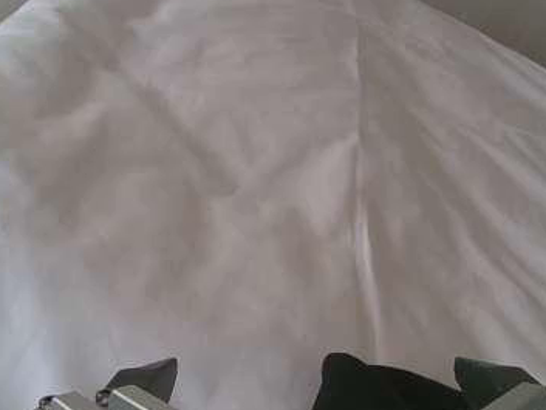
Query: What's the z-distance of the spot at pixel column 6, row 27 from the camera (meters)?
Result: It's about 0.475 m away.
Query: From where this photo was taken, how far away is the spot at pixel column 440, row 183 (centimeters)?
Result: Depth: 53.7 cm.
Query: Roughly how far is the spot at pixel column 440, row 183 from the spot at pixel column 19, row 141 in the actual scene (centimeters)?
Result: Close to 34.9 cm.
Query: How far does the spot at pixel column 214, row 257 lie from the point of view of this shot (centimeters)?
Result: Approximately 33.0 cm.
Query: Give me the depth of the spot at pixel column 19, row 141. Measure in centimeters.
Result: Roughly 34.1 cm.
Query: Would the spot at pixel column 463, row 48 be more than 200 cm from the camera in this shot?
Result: No
